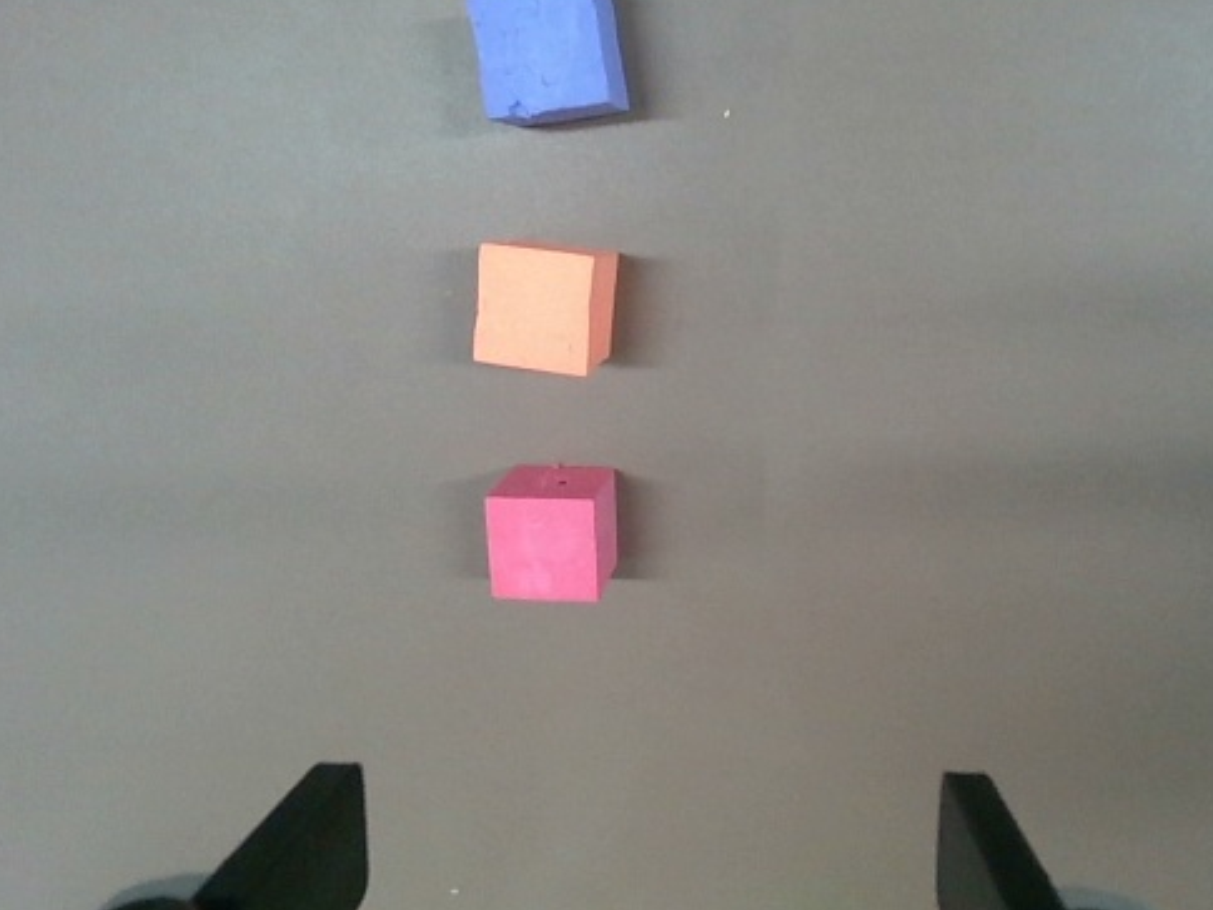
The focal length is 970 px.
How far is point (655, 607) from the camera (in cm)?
59.1
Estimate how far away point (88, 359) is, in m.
0.577
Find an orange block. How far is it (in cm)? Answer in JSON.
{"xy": [547, 297], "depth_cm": 48.3}
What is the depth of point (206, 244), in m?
0.553
